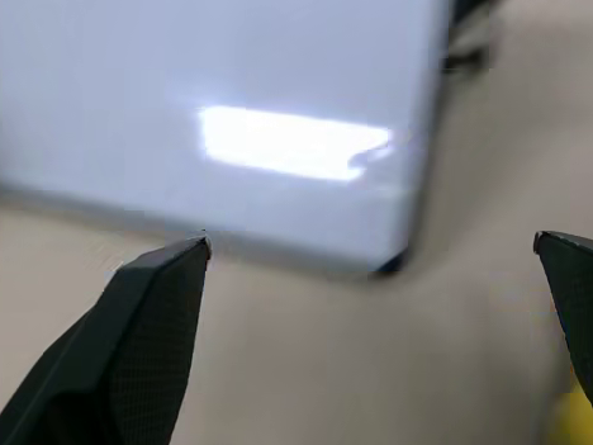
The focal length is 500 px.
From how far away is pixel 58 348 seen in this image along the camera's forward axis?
6.7 centimetres

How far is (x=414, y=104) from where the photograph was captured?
186 mm

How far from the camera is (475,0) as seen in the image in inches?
7.73

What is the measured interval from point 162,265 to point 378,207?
119mm

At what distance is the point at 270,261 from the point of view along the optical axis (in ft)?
0.652

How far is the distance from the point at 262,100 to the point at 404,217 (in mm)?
76

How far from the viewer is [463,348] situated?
0.527 feet

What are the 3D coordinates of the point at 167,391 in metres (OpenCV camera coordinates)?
(-0.020, 0.027, 0.080)

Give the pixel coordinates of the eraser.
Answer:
(587, 440)

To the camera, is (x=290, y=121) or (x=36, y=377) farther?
(x=290, y=121)

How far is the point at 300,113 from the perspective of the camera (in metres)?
0.201

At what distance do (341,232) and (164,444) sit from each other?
0.399 feet

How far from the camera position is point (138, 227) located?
8.94 inches

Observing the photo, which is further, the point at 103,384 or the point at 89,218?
the point at 89,218

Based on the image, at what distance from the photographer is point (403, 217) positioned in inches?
7.28

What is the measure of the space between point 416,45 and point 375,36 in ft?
0.054

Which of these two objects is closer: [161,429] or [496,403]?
[161,429]

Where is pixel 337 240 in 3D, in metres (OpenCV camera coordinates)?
(0.016, 0.007, 0.191)
